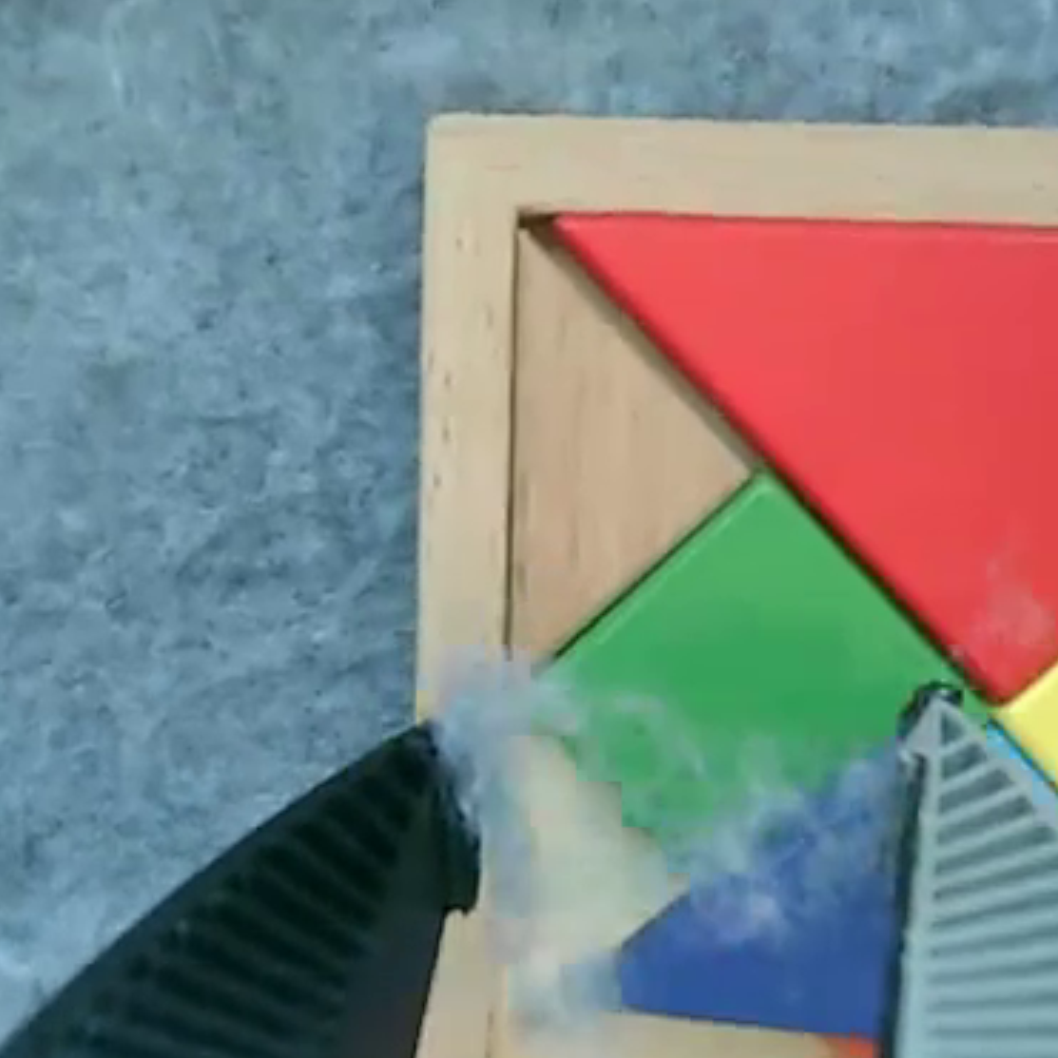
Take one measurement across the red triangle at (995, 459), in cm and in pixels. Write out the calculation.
Real size ~ 4.7 cm
Edges: (988, 694), (1002, 229)
Size in pixels = sqrt((1002 - 988)**2 + (694 - 229)**2) = 465 px
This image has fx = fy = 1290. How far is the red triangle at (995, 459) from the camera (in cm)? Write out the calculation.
Depth = focal length * real size / size in pixels = 1290 * 4.7 / 465 = 13.0 cm
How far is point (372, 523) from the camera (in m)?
0.144
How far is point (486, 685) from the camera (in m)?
0.136
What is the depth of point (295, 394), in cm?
14.3
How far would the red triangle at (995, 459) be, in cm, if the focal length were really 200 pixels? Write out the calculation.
Depth = focal length * real size / size in pixels = 200 * 4.7 / 465 = 2.0 cm
